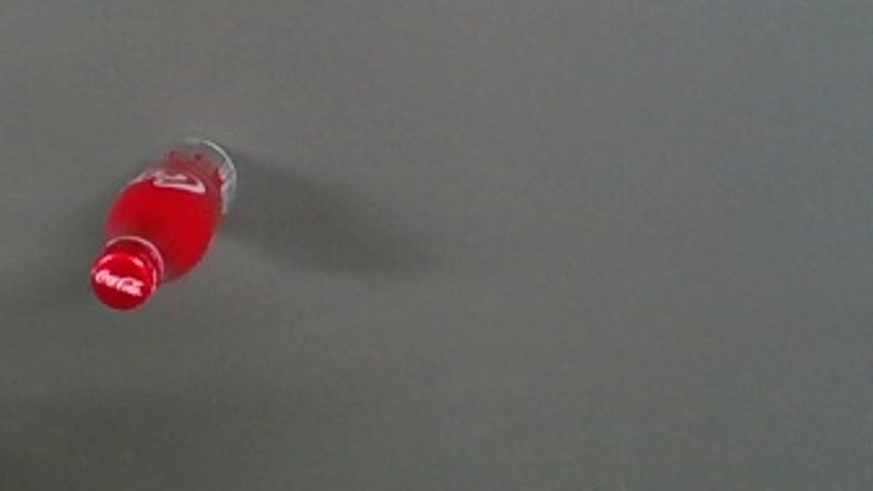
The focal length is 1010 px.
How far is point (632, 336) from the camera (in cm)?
62.8
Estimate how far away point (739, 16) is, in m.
0.583
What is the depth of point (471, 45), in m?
0.591
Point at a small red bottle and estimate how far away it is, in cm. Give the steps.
Location: (162, 216)
Edges: (126, 188), (199, 261)
Span in pixels = √((199 - 126)² + (261 - 188)²) = 103 px
Real span ≈ 5.2 cm
Distance from the camera = focal length × real span / span in pixels = 1010 × 5.2 / 103 = 51.0 cm
